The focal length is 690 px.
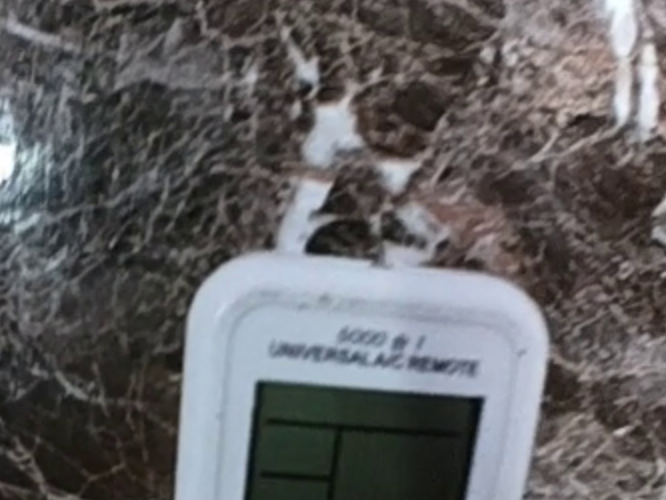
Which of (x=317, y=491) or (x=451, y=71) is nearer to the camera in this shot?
(x=317, y=491)

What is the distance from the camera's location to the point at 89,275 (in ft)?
0.337

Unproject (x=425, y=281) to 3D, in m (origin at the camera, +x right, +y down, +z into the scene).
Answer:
(0.012, 0.004, 0.088)

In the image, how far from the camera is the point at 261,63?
0.105 m

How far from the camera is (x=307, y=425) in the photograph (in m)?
0.086

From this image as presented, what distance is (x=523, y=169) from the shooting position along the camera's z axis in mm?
110

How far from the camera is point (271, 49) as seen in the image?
0.105 metres

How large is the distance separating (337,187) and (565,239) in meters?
0.039

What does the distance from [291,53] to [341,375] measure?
51 mm

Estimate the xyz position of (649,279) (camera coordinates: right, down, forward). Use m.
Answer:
(0.056, 0.004, 0.114)

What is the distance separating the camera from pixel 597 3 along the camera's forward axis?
11.1cm

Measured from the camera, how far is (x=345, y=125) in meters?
0.106

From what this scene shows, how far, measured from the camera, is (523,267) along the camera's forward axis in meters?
0.111

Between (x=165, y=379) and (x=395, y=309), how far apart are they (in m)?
0.041

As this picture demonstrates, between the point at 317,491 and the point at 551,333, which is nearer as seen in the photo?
the point at 317,491

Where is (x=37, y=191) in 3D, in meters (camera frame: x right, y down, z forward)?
(-0.046, -0.010, 0.101)

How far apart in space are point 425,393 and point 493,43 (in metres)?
0.059

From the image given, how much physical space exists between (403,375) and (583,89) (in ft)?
0.198

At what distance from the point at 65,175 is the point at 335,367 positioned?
2.06 inches

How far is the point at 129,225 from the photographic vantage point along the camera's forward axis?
0.103 meters
